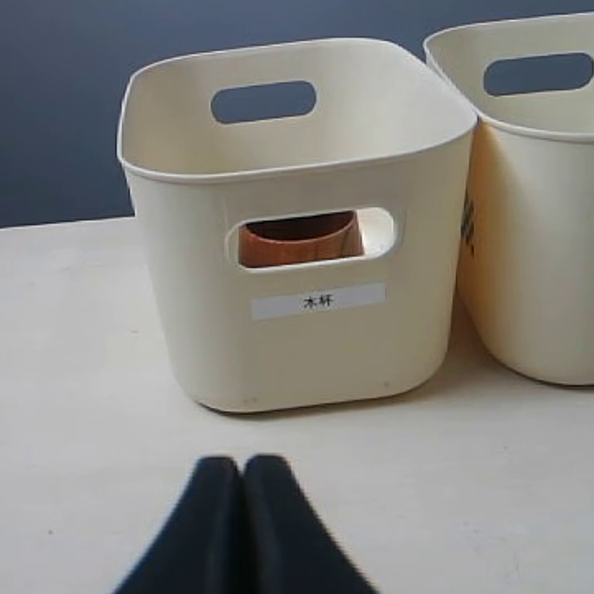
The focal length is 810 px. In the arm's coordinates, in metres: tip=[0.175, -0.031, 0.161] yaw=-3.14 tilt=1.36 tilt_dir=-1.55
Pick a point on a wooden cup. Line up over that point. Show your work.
Wooden cup: pixel (297, 241)
Spot straight below the gripper: below the picture
Gap right in the picture ≈ 0.029 m
Gap up in the picture ≈ 0.365 m
Picture right, in the arm's axes = (cos(yaw), sin(yaw)) = (cos(-3.14), sin(-3.14)) = (-1.000, -0.002)
Picture up, in the arm's axes = (-sin(yaw), cos(yaw)) = (0.002, -1.000)
Move = gap right × picture right + gap up × picture up = 0.029 × (-1.000, -0.002) + 0.365 × (0.002, -1.000) = (-0.028, -0.365) m
Goal = tip + move = (0.175, -0.031) + (-0.028, -0.365) = (0.147, -0.396) m
Distance to move = √((-0.028)² + (-0.365)²) = 0.366 m
Lined up before moving (within 0.02 m)? 0.366 ≥ 0.02, so no
